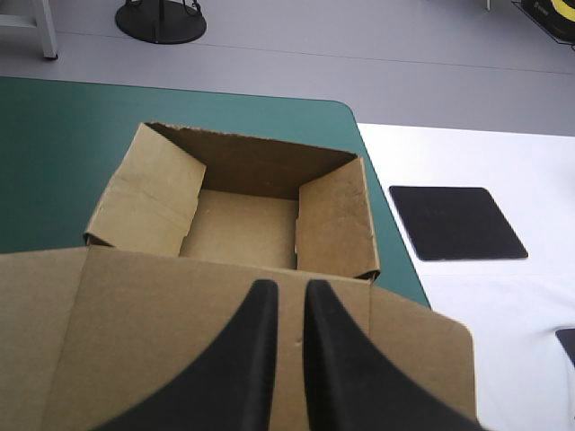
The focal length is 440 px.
**Question:** Next: the box at pixel (243, 233) or the black square mat at pixel (456, 224), which is closer to the camera? Answer in JSON.
**Answer:** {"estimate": "box"}

**Question:** Say the depth of the point at (269, 50). Give it in inches. Answer in JSON.
**Answer:** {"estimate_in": 94.9}

**Question:** In three-dimensional space, how far apart are the box at pixel (243, 233) and the black square mat at pixel (456, 224) in inches? Answer in JSON.
**Answer:** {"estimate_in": 14.2}

**Question:** How much distance separates the camera from the point at (291, 101) in inches? Answer in JSON.
**Answer:** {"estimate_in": 32.0}

**Question:** Compare the depth of the point at (109, 32) and the point at (286, 188); which is closer to the camera? Answer in JSON.
**Answer:** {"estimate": "point at (286, 188)"}

**Question:** Which one is deeper in the image, the point at (35, 203) or the point at (569, 72)? Answer in JSON.
**Answer:** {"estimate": "point at (569, 72)"}

